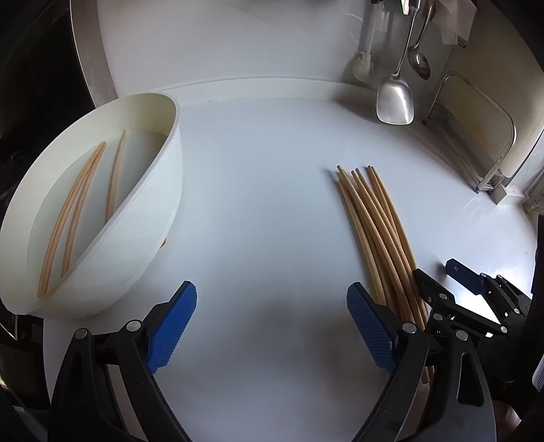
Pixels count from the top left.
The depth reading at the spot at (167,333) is 0.074 m.
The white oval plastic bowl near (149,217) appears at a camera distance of 0.124 m.
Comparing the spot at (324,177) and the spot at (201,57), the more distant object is the spot at (201,57).
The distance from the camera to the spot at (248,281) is 0.159 m.
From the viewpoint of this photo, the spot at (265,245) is 0.177 m away.
